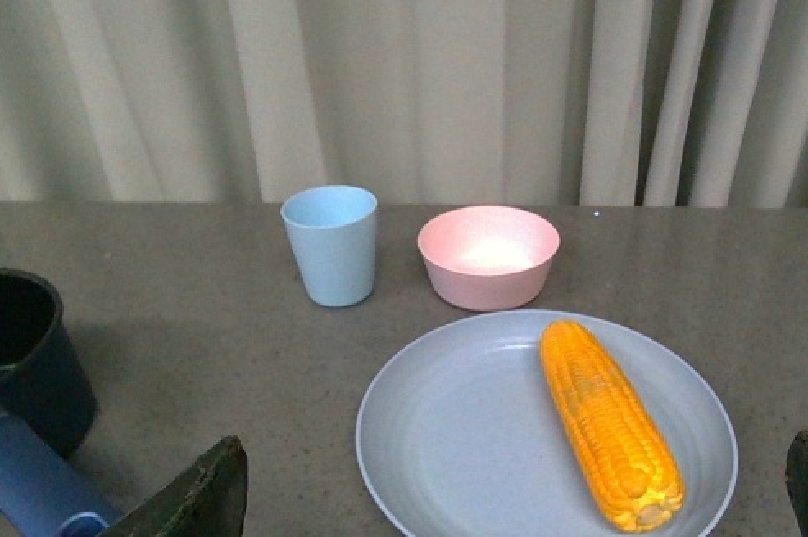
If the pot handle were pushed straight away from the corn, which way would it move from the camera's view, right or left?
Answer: Left.
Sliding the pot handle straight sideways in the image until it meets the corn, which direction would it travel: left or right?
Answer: Right.
